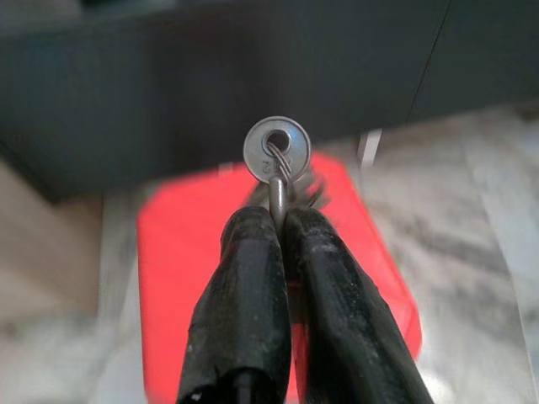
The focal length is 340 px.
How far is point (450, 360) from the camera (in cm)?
70.0
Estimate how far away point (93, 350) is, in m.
0.767
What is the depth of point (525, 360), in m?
0.694
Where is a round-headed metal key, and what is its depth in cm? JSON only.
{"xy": [283, 132], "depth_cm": 11.2}
